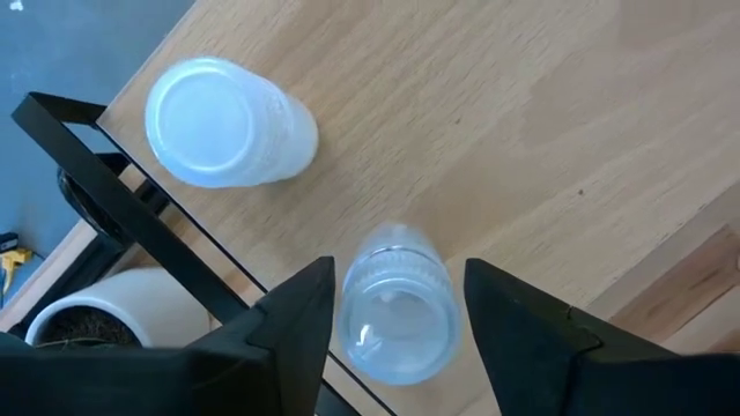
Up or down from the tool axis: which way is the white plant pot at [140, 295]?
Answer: down
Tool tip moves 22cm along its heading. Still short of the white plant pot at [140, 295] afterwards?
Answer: no
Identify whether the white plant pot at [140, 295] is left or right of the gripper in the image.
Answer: left
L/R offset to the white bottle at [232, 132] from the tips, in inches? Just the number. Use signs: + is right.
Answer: -1.7
